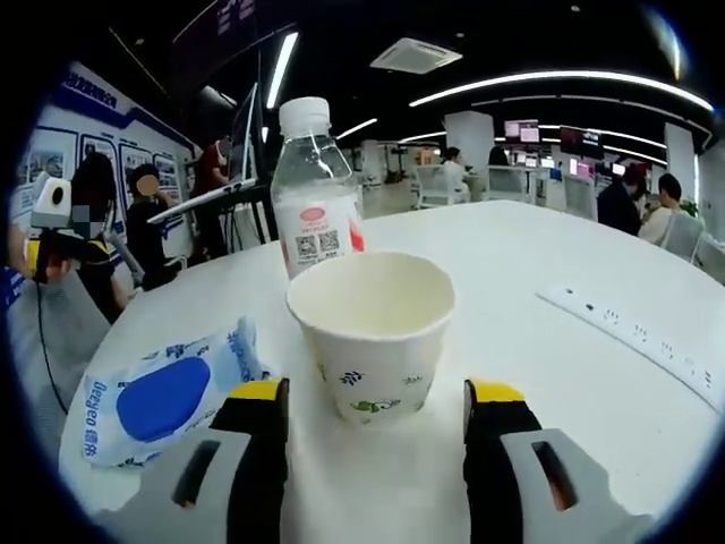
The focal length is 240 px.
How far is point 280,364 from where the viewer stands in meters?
0.165

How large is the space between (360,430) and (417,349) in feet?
0.254

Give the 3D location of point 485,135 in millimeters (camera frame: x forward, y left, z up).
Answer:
(4151, -2464, 3092)

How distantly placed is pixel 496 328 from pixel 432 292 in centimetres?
11.5

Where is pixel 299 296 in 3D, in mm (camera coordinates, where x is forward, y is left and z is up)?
(94, 30, -8)

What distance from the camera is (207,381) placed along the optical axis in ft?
0.430

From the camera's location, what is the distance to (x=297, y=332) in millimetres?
202

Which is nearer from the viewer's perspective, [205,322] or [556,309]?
[556,309]

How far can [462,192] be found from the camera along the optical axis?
2562 mm

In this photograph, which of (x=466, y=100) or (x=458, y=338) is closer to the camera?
(x=458, y=338)

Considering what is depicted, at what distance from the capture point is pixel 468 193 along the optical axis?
8.602ft

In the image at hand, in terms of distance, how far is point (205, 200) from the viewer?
40.0 centimetres

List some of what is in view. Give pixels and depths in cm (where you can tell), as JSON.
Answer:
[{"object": "clear water bottle", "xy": [317, 204]}, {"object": "white paper cup", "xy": [373, 334]}, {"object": "white power strip", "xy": [634, 341]}, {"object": "white table", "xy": [532, 351], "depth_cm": 14.5}]

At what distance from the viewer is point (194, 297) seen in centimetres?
28.5

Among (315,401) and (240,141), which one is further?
(240,141)

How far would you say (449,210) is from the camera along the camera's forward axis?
629 millimetres

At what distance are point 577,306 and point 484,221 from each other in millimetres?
358

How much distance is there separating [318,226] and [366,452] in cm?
12.7
